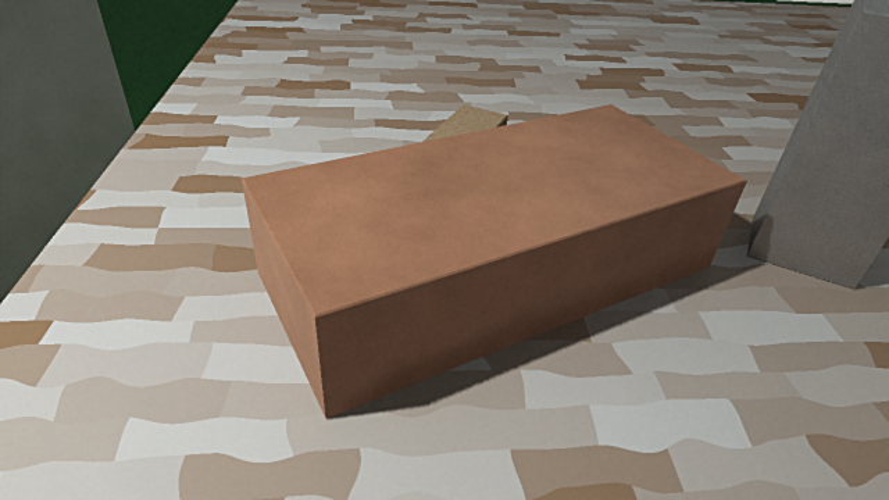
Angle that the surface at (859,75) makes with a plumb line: 0°
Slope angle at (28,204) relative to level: 90°
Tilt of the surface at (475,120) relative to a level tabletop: 0°
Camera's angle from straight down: 53°
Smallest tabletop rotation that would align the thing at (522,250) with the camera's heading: 58°
